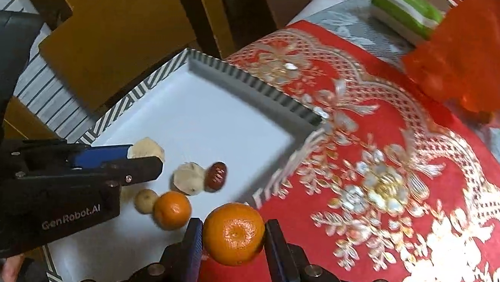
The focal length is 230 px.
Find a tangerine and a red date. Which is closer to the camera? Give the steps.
Tangerine: at (172, 210), depth ≈ 19.6 cm
Red date: at (216, 173), depth ≈ 22.1 cm
Comparison: 19.6 < 22.1
Closer to the camera: tangerine
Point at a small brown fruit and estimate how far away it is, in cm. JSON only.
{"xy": [145, 200], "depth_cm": 21.8}
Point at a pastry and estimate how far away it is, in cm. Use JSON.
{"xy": [149, 147], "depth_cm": 18.9}
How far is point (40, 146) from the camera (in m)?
0.126
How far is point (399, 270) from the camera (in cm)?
15.2
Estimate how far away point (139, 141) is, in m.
0.192
